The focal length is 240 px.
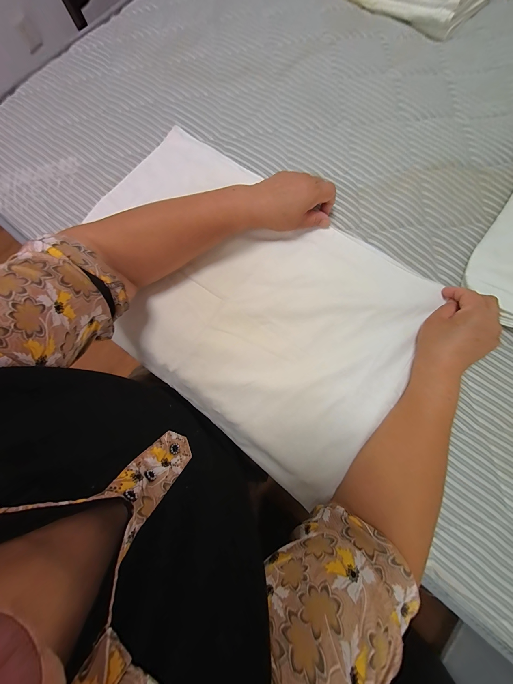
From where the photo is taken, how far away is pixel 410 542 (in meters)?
0.24

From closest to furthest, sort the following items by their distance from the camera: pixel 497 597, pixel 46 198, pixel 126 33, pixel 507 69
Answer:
pixel 497 597 < pixel 46 198 < pixel 507 69 < pixel 126 33

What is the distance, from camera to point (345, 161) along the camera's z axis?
16.27 inches

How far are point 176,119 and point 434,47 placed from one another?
0.53 meters

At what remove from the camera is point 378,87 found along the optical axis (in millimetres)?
447

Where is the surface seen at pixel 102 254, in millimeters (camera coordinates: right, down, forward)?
(-170, -96, 264)

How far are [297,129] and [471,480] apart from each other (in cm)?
60.2

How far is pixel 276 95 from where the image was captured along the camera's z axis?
43.9cm

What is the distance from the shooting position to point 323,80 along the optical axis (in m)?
0.44

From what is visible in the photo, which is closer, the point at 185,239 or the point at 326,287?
the point at 185,239

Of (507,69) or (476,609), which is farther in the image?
(507,69)

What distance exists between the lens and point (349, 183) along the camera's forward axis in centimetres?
40.4

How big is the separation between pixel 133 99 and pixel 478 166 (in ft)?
2.11

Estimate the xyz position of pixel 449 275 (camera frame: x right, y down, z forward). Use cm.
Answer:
(30.3, -10.5, 37.5)

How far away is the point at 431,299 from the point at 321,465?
0.930 feet

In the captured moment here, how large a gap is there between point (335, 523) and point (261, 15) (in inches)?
35.82

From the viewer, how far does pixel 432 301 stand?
34.7 centimetres

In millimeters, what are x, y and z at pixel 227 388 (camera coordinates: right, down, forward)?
(-40, 65, 332)

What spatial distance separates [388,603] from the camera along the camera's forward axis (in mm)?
203

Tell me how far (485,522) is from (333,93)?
71.1 cm

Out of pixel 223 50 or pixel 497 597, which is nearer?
pixel 497 597

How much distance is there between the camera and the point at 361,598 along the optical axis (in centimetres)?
20.0

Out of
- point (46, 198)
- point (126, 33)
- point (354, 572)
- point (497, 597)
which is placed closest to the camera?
point (354, 572)
